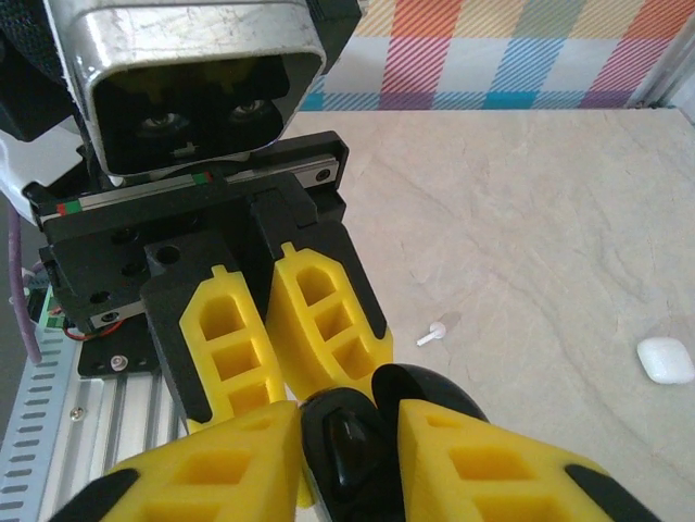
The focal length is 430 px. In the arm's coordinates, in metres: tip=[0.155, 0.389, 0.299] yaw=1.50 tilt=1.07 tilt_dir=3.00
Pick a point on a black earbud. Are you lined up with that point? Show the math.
Black earbud: pixel (358, 451)
Where the gripper would land if lowered straight down: (349, 423)
Gap right in the picture ≈ 0.002 m
Gap up in the picture ≈ -0.007 m
Picture right, in the arm's axes = (cos(yaw), sin(yaw)) = (cos(1.50), sin(1.50)) = (0.071, 0.997)
Picture up, in the arm's axes = (-sin(yaw), cos(yaw)) = (-0.997, 0.071)
Move = gap right × picture right + gap up × picture up = 0.002 × (0.071, 0.997) + (-0.007) × (-0.997, 0.071) = (0.007, 0.001) m
Target = tip + move = (0.155, 0.389) + (0.007, 0.001) = (0.162, 0.390) m
Distance to move = √(0.007² + 0.001²) = 0.007 m
Lined up (within 0.02 m)? 0.007 < 0.02, so yes
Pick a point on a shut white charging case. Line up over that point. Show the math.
Shut white charging case: pixel (665, 359)
Where the gripper would land if lowered straight down: (349, 423)
Gap right in the picture ≈ 0.336 m
Gap up in the picture ≈ 0.129 m
Picture right, in the arm's axes = (cos(yaw), sin(yaw)) = (cos(1.50), sin(1.50)) = (0.071, 0.997)
Picture up, in the arm's axes = (-sin(yaw), cos(yaw)) = (-0.997, 0.071)
Move = gap right × picture right + gap up × picture up = 0.336 × (0.071, 0.997) + 0.129 × (-0.997, 0.071) = (-0.105, 0.344) m
Target = tip + move = (0.155, 0.389) + (-0.105, 0.344) = (0.050, 0.733) m
Distance to move = √((-0.105)² + 0.344²) = 0.360 m
Lined up already (within 0.02 m)? 0.360 ≥ 0.02, so no
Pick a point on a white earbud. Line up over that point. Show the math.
White earbud: pixel (432, 335)
Where the gripper would land if lowered straight down: (349, 423)
Gap right in the picture ≈ 0.115 m
Gap up in the picture ≈ 0.153 m
Picture right, in the arm's axes = (cos(yaw), sin(yaw)) = (cos(1.50), sin(1.50)) = (0.071, 0.997)
Picture up, in the arm's axes = (-sin(yaw), cos(yaw)) = (-0.997, 0.071)
Move = gap right × picture right + gap up × picture up = 0.115 × (0.071, 0.997) + 0.153 × (-0.997, 0.071) = (-0.144, 0.126) m
Target = tip + move = (0.155, 0.389) + (-0.144, 0.126) = (0.011, 0.515) m
Distance to move = √((-0.144)² + 0.126²) = 0.191 m
Lined up already (within 0.02 m)? 0.191 ≥ 0.02, so no
